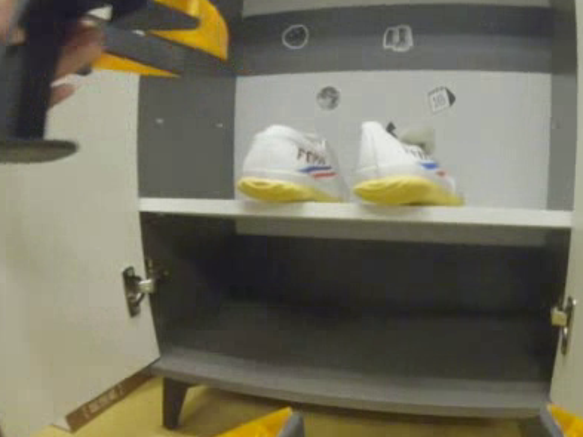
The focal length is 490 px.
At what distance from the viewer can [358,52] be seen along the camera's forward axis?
2.203ft

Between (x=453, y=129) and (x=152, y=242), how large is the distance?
17.37 inches

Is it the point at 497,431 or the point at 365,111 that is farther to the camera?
the point at 365,111

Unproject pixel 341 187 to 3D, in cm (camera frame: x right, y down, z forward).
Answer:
(5.2, -3.7, 49.6)

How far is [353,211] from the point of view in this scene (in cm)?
43.2

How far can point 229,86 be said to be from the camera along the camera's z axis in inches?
28.26

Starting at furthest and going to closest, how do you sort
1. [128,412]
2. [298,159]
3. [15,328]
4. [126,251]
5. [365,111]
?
[365,111]
[128,412]
[126,251]
[298,159]
[15,328]

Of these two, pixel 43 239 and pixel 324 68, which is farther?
pixel 324 68

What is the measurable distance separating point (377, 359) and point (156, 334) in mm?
266

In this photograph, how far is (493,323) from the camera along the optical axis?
0.586 meters

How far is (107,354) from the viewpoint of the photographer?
18.21 inches

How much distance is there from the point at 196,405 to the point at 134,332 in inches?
7.57

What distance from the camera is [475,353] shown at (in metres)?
0.499

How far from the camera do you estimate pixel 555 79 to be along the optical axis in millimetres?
541

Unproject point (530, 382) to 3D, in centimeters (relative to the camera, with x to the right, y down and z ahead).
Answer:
(23.4, 19.2, 41.0)

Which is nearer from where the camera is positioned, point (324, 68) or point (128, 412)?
point (128, 412)

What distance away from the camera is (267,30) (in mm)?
716

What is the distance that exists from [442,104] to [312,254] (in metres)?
0.320

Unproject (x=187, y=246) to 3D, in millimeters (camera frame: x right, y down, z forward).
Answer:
(-142, 41, 633)

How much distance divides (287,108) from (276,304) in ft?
1.120

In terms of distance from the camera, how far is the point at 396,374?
471 mm

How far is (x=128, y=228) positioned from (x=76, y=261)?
0.090 m

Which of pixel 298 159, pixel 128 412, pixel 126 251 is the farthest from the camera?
pixel 128 412
